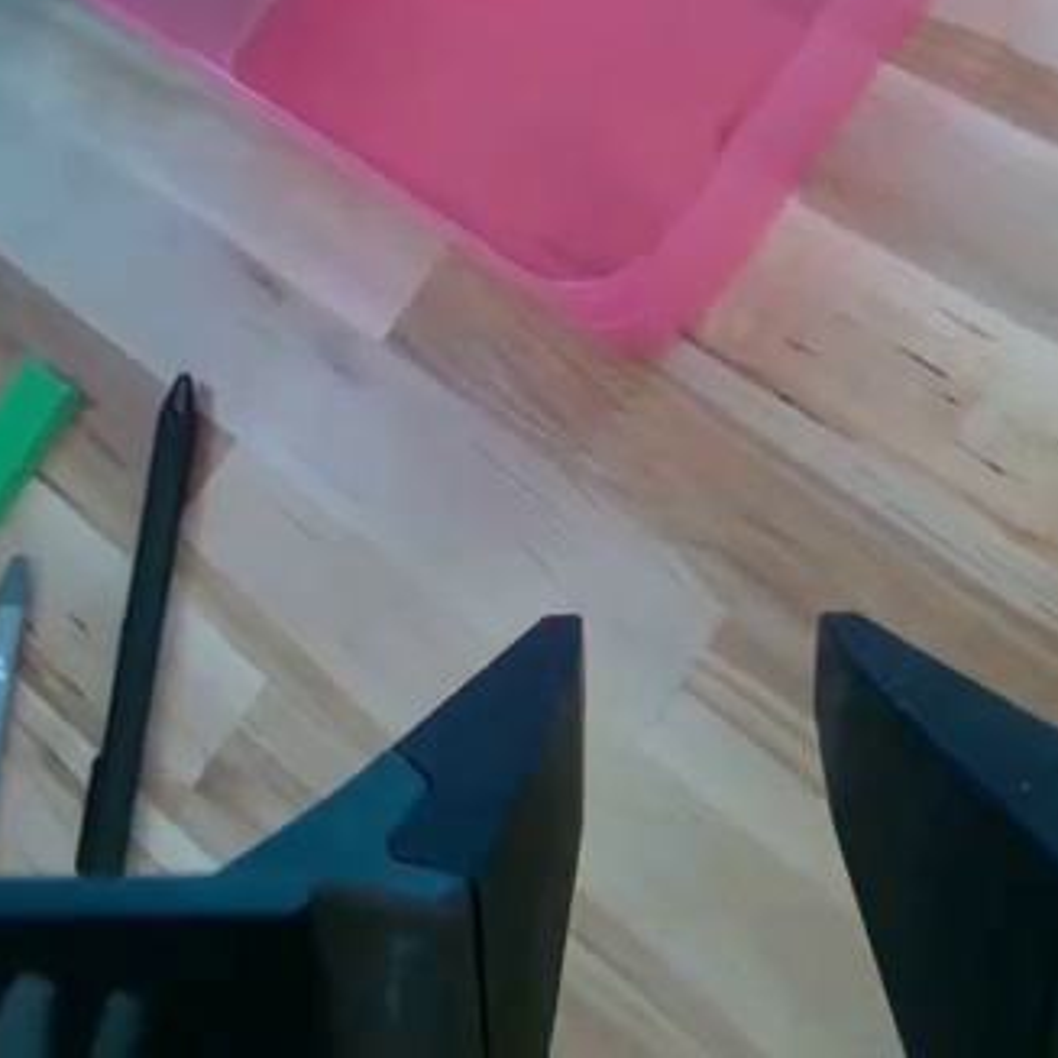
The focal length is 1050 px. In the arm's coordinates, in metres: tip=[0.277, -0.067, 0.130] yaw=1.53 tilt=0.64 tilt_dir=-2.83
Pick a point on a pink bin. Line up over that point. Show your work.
Pink bin: at (580, 59)
Going straight down, the gripper lands at: (816, 699)
Gap right in the picture ~ -0.057 m
Gap up in the picture ~ 0.175 m
Picture right, in the arm's axes = (cos(yaw), sin(yaw)) = (cos(1.53), sin(1.53)) = (0.041, 0.999)
Picture up, in the arm's axes = (-sin(yaw), cos(yaw)) = (-0.999, 0.041)
Move = gap right * picture right + gap up * picture up = -0.057 * (0.041, 0.999) + 0.175 * (-0.999, 0.041) = (-0.177, -0.050) m
Target = tip + move = (0.277, -0.067) + (-0.177, -0.050) = (0.100, -0.117) m
Length of the move = sqrt((-0.177)**2 + (-0.050)**2) = 0.184 m
Already lined up (within 0.02 m)? 0.184 >= 0.02, so no
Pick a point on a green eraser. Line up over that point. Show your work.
Green eraser: at (4, 448)
Going straight down, the gripper lands at: (816, 699)
Gap right in the picture ~ -0.224 m
Gap up in the picture ~ 0.070 m
Picture right, in the arm's axes = (cos(yaw), sin(yaw)) = (cos(1.53), sin(1.53)) = (0.041, 0.999)
Picture up, in the arm's axes = (-sin(yaw), cos(yaw)) = (-0.999, 0.041)
Move = gap right * picture right + gap up * picture up = -0.224 * (0.041, 0.999) + 0.070 * (-0.999, 0.041) = (-0.079, -0.221) m
Target = tip + move = (0.277, -0.067) + (-0.079, -0.221) = (0.198, -0.288) m
Length of the move = sqrt((-0.079)**2 + (-0.221)**2) = 0.235 m
Already lined up (within 0.02 m)? 0.235 >= 0.02, so no
